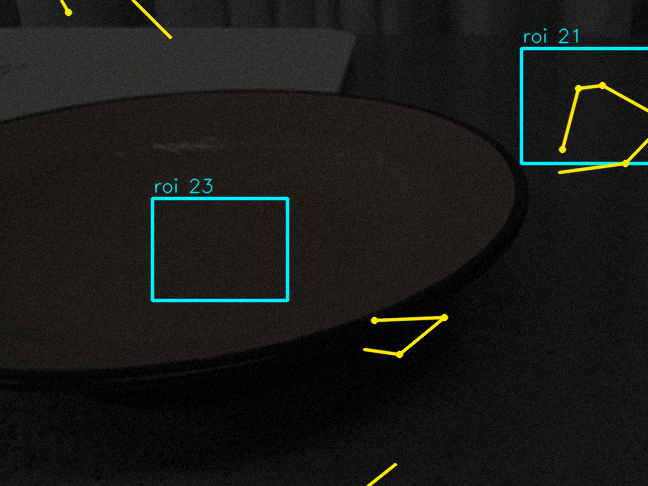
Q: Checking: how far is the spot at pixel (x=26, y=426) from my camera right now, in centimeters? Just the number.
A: 25.4
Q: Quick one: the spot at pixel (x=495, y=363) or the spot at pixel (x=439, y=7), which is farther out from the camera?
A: spot at pixel (x=439, y=7)
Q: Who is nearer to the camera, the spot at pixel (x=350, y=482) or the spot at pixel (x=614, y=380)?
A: spot at pixel (x=350, y=482)
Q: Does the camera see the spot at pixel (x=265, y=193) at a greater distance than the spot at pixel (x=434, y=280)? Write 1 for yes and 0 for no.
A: 1
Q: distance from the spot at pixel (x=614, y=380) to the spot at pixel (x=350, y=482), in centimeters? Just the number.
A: 9.3
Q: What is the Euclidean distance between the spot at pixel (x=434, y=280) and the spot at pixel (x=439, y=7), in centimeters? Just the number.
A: 55.3
